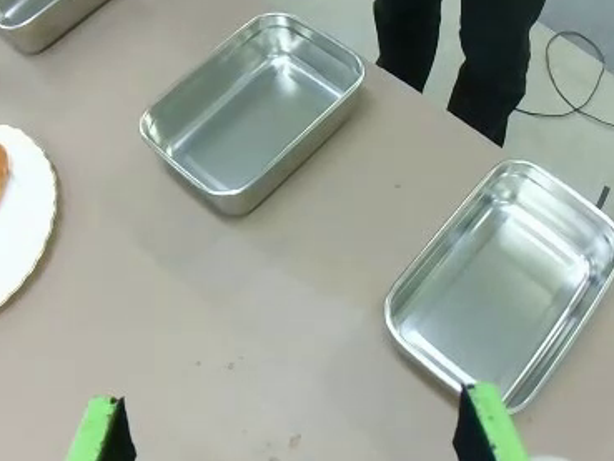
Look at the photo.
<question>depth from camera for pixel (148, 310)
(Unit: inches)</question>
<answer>19.2 in</answer>
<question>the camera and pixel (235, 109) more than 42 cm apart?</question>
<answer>yep</answer>
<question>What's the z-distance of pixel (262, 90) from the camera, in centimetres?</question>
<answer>57.8 cm</answer>
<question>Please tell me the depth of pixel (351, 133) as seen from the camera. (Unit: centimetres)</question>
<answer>55.3 cm</answer>
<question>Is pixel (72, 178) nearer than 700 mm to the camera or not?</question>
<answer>yep</answer>
